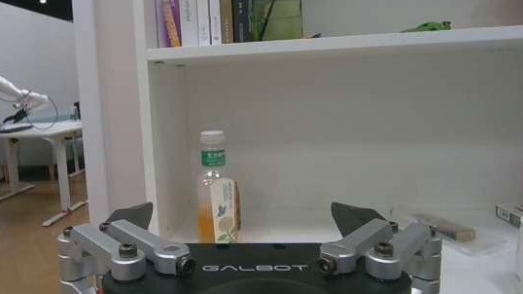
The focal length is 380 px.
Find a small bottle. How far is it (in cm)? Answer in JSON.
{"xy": [218, 206], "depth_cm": 63.5}
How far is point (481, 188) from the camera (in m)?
0.789
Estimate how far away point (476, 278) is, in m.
0.507
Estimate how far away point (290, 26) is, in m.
0.694
